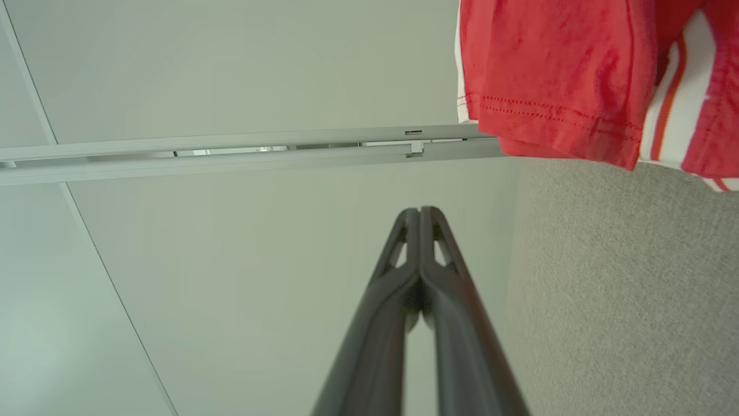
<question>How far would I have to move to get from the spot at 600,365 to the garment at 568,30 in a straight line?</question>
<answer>approx 19.8 centimeters</answer>
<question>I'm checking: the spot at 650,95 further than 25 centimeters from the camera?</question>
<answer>no</answer>
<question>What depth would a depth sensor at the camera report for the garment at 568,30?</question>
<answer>I'd say 12.2 centimeters.</answer>
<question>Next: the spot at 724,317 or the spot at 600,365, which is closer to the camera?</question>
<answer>Going with the spot at 724,317.</answer>
